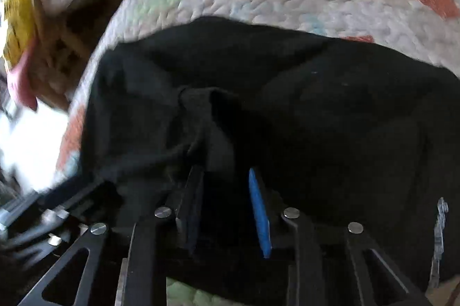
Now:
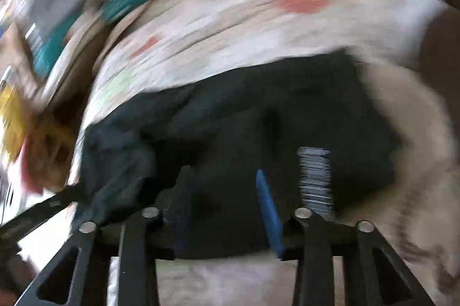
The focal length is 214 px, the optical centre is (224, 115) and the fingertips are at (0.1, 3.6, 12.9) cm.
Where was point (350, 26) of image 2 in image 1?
out of view
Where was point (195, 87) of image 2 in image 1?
[322, 44]
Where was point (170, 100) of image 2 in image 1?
[264, 45]
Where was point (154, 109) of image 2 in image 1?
[233, 50]
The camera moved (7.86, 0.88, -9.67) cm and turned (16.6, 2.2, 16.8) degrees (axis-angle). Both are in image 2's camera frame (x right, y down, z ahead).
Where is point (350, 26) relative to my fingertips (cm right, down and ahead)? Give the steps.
In image 1: out of view, so can't triangulate
Estimated depth ≈ 22.2 cm
Right of the camera ≈ 16.1 cm
Down from the camera ≈ -11.6 cm
Offset = (right, down, depth) - fingertips = (16.1, -11.6, 22.2) - (0.1, 3.6, 12.9) = (16.0, -15.2, 9.3) cm
Between the fingers? no
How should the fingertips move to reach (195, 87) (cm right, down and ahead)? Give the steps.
In image 1: (322, 44)
Lens distortion: noticeable, but triangulation still works here
Corrected for the turn = (322, 44) rotated by (-16.6, -2.2, -16.8) degrees = (292, 86)
Disparity in x = 292 - 195 = 97 px
Pixels from centre = 292 - 224 = 68 px
Depth = (focal length × move right - pixels from centre × move ahead) / disparity = (214 × 7.86 - 68 × (-9.67)) / 97 = (1682.04 - (-657.56)) / 97 = 2339.6 / 97 = 24.1 cm
Right of the camera = (x - centre x) × depth / focal length = (195 - 224) × 24.1 / 214 = -3.3 cm
Down from the camera = (y - centre y) × depth / focal length = (87 - 115) × 24.1 / 214 = -3.2 cm
Offset = (right, down, depth) - fingertips = (-3.3, -3.2, 24.1) - (0.1, 3.6, 12.9) = (-3.4, -6.8, 11.2) cm
Between the fingers? no
